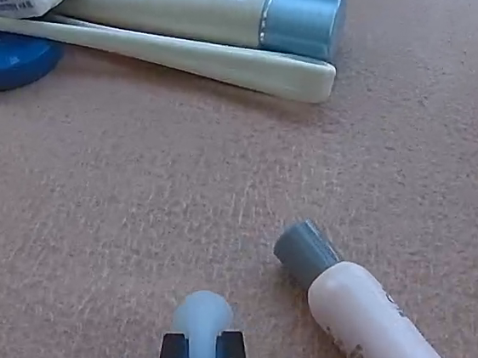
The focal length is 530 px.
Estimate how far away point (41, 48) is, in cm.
19.8
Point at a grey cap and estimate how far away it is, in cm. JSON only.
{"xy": [304, 251], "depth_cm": 13.6}
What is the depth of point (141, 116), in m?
0.189
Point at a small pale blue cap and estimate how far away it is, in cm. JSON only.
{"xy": [304, 20], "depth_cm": 18.6}
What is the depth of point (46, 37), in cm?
20.0
